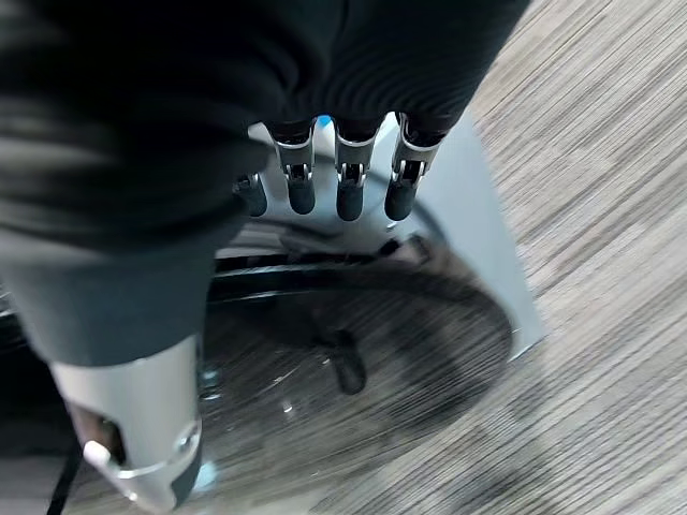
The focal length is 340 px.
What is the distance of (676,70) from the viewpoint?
564 millimetres

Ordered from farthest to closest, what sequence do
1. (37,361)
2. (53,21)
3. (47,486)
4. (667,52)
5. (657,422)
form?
(667,52)
(657,422)
(47,486)
(37,361)
(53,21)

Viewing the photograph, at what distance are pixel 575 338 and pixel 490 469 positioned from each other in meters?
0.23

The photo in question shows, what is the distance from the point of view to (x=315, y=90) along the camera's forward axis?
0.07 meters

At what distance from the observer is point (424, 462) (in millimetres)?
546

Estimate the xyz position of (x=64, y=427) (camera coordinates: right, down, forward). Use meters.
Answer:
(-0.158, 0.094, 0.203)

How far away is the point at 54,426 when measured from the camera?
20.0 cm

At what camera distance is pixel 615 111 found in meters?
0.60

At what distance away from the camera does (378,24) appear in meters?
0.06

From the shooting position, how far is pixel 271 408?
0.28 metres

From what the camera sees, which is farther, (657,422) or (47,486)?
(657,422)

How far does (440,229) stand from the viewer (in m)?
0.26

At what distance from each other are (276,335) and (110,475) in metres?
0.13

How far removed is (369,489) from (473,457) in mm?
185

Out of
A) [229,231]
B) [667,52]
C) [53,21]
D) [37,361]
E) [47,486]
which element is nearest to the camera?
[53,21]

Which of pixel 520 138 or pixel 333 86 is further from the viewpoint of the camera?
pixel 520 138

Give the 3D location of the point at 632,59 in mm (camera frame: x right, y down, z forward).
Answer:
(559, -390, 613)

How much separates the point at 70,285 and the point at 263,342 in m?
0.17

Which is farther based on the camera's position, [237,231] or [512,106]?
[512,106]

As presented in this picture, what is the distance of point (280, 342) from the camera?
22.5 cm

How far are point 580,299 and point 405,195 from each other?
513mm

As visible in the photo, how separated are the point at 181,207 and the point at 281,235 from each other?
0.488 feet

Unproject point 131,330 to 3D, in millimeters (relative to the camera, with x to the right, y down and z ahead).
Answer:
(-40, 12, 68)
